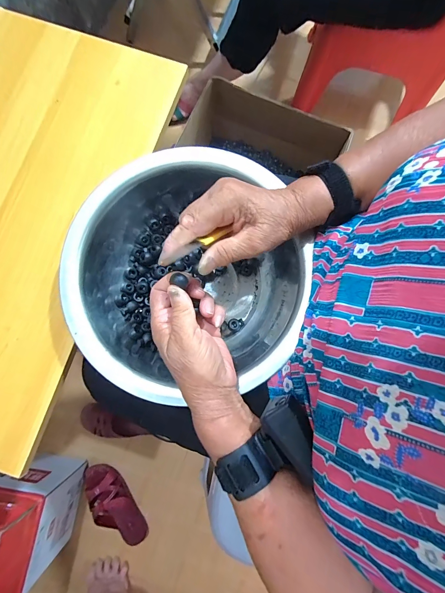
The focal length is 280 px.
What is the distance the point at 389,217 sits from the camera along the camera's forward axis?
19.7 cm

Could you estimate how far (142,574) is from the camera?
739 mm

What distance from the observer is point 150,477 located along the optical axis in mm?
799

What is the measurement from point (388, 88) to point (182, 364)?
49.20 inches

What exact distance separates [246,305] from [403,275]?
0.240 metres

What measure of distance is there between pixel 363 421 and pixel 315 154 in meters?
0.822

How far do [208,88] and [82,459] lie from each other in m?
1.033

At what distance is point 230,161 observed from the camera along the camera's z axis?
0.332 meters

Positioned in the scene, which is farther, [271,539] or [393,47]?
[393,47]

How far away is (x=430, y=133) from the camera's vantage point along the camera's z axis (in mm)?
245

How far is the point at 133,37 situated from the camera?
1.045 meters

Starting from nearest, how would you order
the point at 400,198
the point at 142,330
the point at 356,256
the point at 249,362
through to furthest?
the point at 400,198 → the point at 356,256 → the point at 249,362 → the point at 142,330

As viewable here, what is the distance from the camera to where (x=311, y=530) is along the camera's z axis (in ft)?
0.684

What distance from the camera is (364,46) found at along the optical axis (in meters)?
0.729

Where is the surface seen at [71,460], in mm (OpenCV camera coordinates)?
(-427, 464, 776)

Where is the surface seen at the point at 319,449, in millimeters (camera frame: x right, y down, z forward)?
(68, 108, 193)

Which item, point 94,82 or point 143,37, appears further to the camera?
point 143,37

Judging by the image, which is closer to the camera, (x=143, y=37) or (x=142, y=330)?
(x=142, y=330)

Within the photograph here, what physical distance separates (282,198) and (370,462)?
0.723 feet

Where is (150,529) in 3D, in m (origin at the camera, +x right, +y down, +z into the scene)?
(-0.200, 0.646, 0.755)

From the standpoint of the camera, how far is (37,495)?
1.935ft

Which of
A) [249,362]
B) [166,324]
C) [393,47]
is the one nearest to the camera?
[166,324]

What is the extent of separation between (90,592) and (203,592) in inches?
11.61
